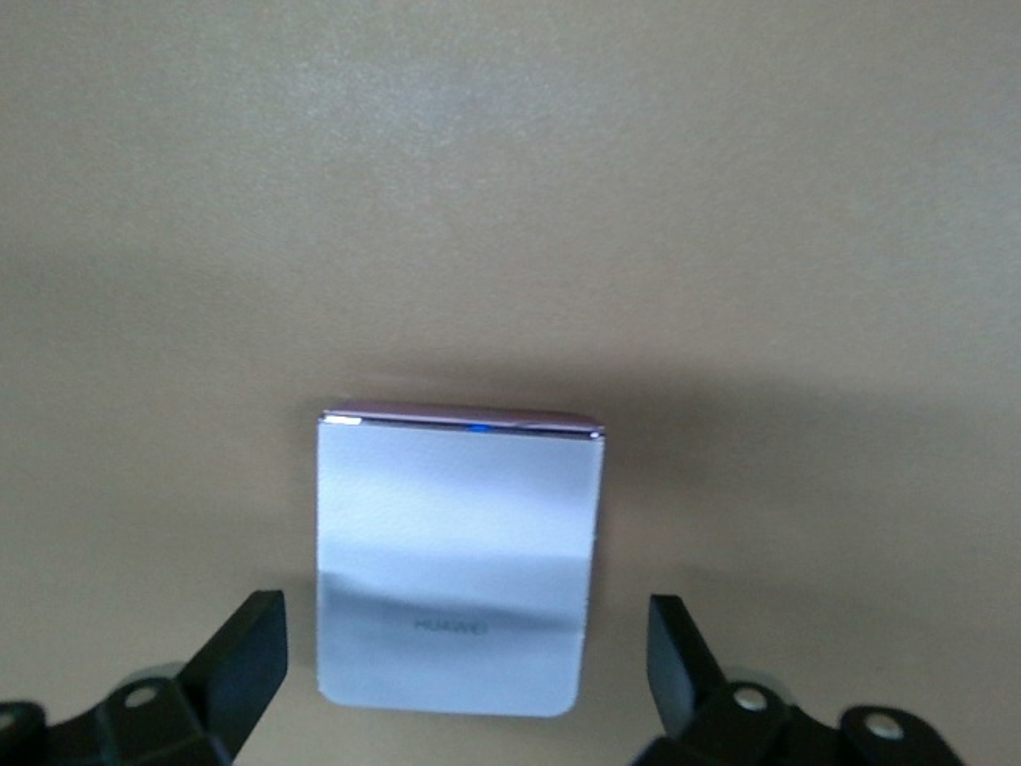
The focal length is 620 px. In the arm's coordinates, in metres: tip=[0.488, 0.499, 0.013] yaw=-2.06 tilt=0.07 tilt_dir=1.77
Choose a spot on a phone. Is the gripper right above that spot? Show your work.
Phone: pixel (458, 559)
Spot straight below the gripper: (473, 610)
Error right in the image ≈ -0.004 m
Error up in the image ≈ 0.014 m
Image right, in the arm's axes = (cos(yaw), sin(yaw)) = (cos(-2.06), sin(-2.06)) = (-0.470, -0.883)
Image up, in the arm's axes = (-sin(yaw), cos(yaw)) = (0.883, -0.470)
Move = error right · image right + error up · image up = -0.004 · (-0.470, -0.883) + 0.014 · (0.883, -0.470) = (0.014, -0.003) m
New position = tip + move = (0.488, 0.499) + (0.014, -0.003) = (0.502, 0.496) m
Length of the move = √(0.014² + (-0.003)²) = 0.014 m
Lined up (within 0.02 m)? 0.014 < 0.02, so yes
